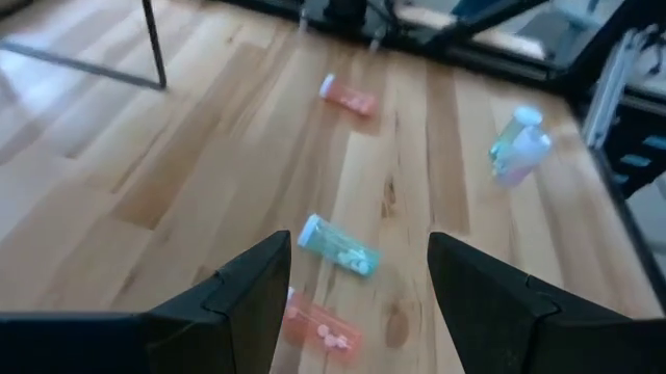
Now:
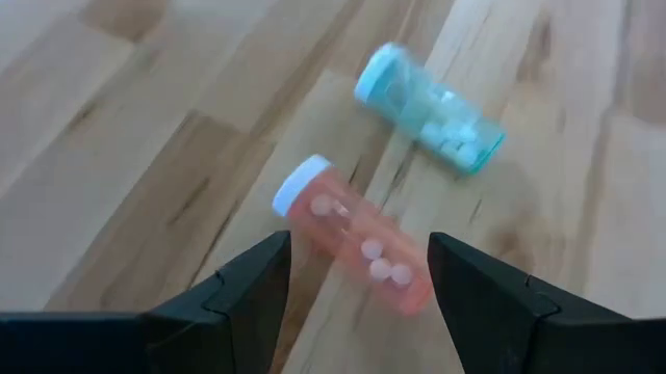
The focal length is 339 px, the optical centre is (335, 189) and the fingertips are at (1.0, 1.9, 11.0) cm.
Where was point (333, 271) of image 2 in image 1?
[304, 350]
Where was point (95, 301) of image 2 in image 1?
out of view
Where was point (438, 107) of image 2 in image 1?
[343, 243]
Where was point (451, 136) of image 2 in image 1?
[352, 258]
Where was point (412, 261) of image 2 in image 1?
[347, 332]
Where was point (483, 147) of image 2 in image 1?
[370, 262]
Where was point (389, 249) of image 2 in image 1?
[333, 328]
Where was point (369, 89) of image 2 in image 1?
[307, 239]
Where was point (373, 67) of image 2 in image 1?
[307, 228]
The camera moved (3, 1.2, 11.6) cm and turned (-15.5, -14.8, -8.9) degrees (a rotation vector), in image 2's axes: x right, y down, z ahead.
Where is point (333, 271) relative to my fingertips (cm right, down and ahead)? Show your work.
Same point in image 1: (304, 350)
Lens distortion: small
Without the rotation = (304, 350) rotated by (15.5, 14.8, 8.9) degrees = (375, 249)
Parallax in x = 375 - 333 = 42 px
Pixels from centre = 375 - 335 = 40 px
Depth = (focal length * move right - pixels from centre * move ahead) / parallax = (339 * 3 - 40 * 11.6) / 42 = (1017 - 464) / 42 = 553 / 42 = 13.2 cm
Right of the camera = (x - centre x) * depth / focal length = (333 - 335) * 13.2 / 339 = -0.1 cm
Down from the camera = (y - centre y) * depth / focal length = (271 - 189) * 13.2 / 339 = 3.2 cm
Offset = (right, down, depth) - fingertips = (-0.1, 3.2, 13.2) - (1.0, 1.9, 11.0) = (-1.1, 1.3, 2.2) cm
Between the fingers? no
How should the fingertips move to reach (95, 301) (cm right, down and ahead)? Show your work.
Same point in image 1: out of view, so can't triangulate
Depth by eye ~ 12.4 cm
Right of the camera ~ -8.9 cm
Down from the camera ~ 4.2 cm
Offset = (right, down, depth) - fingertips = (-8.9, 4.2, 12.4) - (1.0, 1.9, 11.0) = (-9.9, 2.3, 1.4) cm
Between the fingers? no
